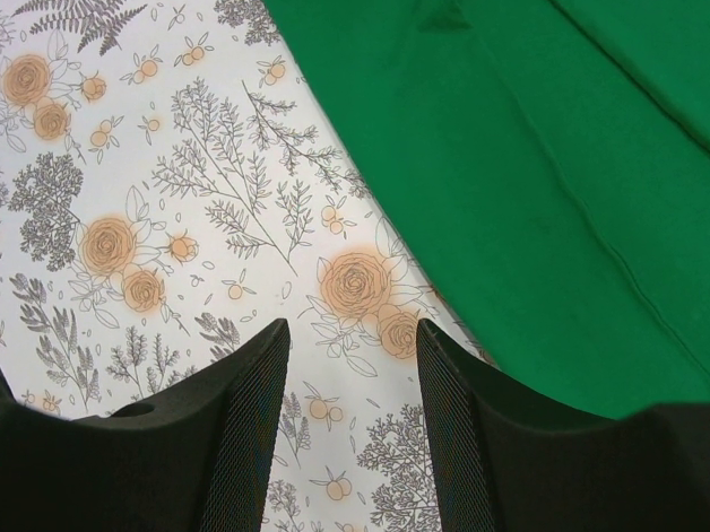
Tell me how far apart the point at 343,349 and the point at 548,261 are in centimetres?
12.9

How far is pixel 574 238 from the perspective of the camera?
249 millimetres

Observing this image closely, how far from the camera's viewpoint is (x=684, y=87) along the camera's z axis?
25.0 cm

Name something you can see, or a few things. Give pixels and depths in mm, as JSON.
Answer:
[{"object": "shirt", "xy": [536, 166], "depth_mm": 258}]

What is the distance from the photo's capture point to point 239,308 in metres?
0.279

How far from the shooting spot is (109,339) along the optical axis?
289 millimetres

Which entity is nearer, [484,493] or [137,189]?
[484,493]

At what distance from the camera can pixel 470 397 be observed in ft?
0.271

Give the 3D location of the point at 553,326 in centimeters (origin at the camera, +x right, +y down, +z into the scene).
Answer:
(10.8, 3.3, 24.0)

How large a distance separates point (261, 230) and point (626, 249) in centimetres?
21.6

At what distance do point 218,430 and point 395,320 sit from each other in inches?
7.70

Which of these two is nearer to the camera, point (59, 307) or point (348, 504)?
point (348, 504)

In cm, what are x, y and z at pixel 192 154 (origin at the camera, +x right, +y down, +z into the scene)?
(-10.9, -7.5, 29.8)

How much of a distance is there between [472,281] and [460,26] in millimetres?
161

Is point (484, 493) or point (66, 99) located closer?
point (484, 493)

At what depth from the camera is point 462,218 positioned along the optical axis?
25.8 cm

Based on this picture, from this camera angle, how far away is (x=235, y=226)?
28.6 cm

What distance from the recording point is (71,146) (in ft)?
1.025
